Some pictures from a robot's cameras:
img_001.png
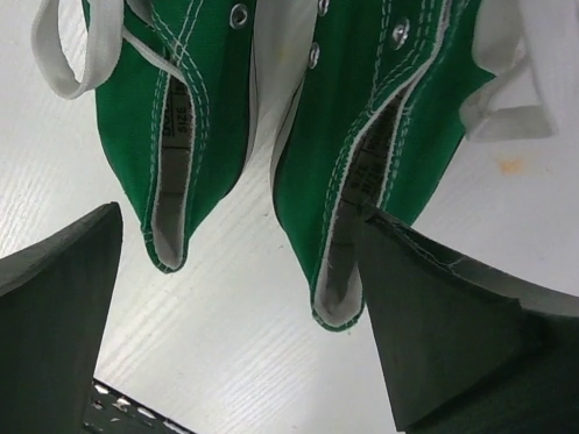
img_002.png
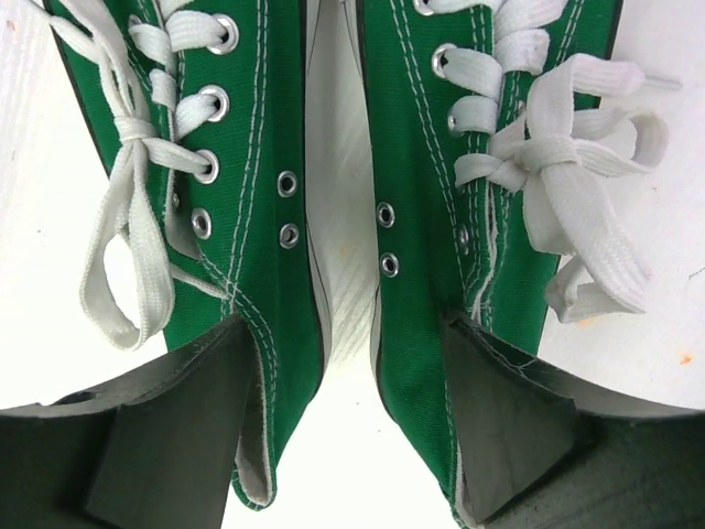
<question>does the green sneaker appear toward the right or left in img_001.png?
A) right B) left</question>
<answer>A</answer>
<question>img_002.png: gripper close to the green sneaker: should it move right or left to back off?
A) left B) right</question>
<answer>B</answer>
